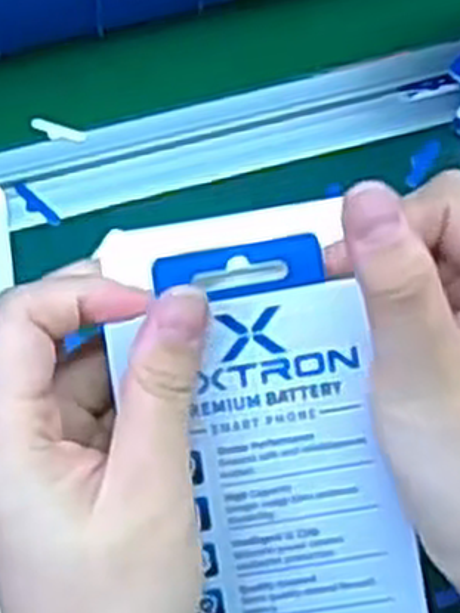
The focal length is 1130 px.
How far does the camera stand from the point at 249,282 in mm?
319

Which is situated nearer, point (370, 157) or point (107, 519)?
point (107, 519)

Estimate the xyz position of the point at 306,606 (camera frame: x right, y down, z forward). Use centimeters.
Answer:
(2.1, 8.5, 33.7)

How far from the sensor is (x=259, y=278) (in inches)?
12.56

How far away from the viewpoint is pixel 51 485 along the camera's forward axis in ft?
0.96

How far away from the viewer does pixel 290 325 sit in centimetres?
32.2

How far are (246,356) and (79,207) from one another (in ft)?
0.54

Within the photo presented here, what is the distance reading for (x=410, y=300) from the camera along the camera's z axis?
0.29m

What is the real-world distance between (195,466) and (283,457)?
0.081ft

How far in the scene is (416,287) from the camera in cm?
29.1

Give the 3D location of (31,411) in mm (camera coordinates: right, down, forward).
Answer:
(-52, 27, 297)

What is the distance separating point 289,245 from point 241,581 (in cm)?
9.7

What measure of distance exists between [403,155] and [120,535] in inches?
9.55

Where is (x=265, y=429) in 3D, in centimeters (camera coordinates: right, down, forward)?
(1.0, 3.4, 32.7)

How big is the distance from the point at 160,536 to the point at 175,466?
1.9cm

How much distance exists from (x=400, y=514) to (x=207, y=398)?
64 millimetres

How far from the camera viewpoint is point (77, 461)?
30.3 centimetres

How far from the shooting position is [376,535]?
33.5 cm

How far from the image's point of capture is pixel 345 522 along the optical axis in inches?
13.16
